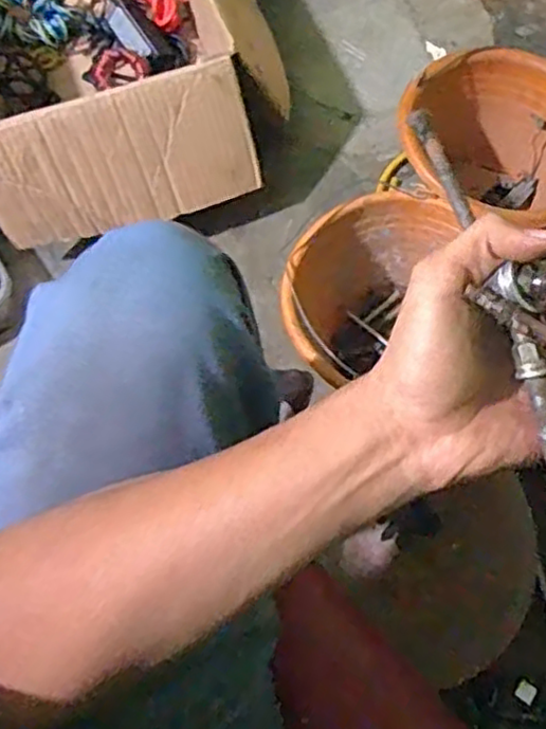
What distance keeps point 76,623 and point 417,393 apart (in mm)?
170

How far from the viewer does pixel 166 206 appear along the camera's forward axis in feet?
2.857

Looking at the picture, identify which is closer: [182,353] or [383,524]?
[182,353]

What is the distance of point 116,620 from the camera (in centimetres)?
32.3

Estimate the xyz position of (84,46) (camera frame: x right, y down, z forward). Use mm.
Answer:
(-285, -484, 1058)

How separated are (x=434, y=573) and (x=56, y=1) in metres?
0.965

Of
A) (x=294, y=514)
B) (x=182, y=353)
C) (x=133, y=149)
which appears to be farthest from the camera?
(x=133, y=149)

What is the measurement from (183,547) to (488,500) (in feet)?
1.710

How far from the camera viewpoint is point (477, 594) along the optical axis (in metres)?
0.754

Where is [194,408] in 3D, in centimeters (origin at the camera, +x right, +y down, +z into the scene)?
(-3.9, 2.1, 37.6)

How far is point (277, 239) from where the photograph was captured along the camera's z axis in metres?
0.951

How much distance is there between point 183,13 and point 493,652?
943mm

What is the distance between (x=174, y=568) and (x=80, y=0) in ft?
3.422

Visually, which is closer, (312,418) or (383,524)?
(312,418)

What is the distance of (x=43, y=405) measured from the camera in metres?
0.375

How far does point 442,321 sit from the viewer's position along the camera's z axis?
0.291 m

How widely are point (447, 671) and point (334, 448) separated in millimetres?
522

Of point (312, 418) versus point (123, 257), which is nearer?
point (312, 418)

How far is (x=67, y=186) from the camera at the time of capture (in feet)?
2.769

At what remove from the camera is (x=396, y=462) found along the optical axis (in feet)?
1.035

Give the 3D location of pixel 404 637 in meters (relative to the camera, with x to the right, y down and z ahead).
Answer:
(0.139, 0.276, 0.768)

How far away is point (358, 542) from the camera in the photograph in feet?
2.607

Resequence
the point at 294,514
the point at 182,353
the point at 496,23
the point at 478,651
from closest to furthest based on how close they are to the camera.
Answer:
the point at 294,514 < the point at 182,353 < the point at 478,651 < the point at 496,23
